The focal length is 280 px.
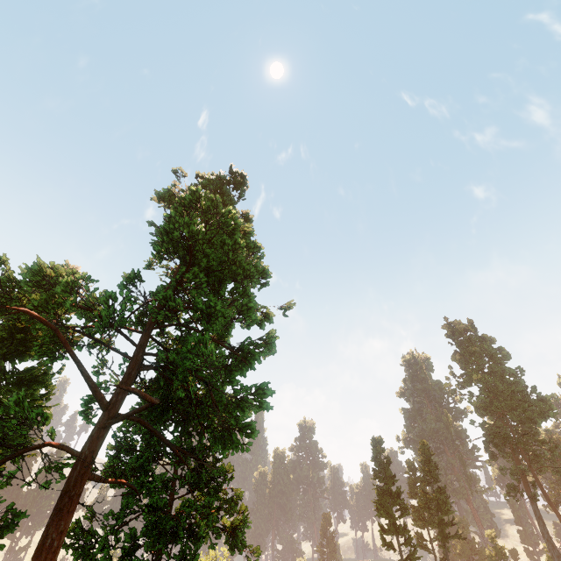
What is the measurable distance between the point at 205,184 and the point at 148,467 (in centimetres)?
2052

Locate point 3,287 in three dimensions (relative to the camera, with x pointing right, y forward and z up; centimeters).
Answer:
(-1370, 1385, -37)

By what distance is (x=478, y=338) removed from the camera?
5650 centimetres

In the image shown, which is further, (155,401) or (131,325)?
(131,325)

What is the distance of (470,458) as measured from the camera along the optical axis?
7544cm

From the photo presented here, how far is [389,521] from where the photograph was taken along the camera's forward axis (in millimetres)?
35406

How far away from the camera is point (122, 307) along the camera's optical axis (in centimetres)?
1502

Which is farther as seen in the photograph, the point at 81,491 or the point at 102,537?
the point at 102,537

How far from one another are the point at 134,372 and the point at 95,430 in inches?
117

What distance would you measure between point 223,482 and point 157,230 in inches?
731

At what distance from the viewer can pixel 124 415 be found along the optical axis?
12.5m

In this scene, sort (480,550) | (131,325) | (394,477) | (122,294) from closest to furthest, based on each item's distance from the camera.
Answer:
1. (122,294)
2. (131,325)
3. (394,477)
4. (480,550)

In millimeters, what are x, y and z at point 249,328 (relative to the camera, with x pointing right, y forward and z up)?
(-1717, 15477, -2636)

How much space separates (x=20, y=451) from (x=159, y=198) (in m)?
15.8

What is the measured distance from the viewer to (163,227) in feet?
47.3

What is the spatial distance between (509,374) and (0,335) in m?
69.9

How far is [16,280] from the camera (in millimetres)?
14258

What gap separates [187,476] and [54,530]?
370 inches

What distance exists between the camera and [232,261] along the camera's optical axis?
19.2 metres

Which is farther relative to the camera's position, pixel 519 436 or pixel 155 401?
pixel 519 436

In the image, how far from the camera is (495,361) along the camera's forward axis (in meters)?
54.9

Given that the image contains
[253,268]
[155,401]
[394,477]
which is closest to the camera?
[155,401]

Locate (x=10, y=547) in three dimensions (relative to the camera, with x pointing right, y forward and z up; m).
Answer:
(-74.89, 77.94, -74.16)
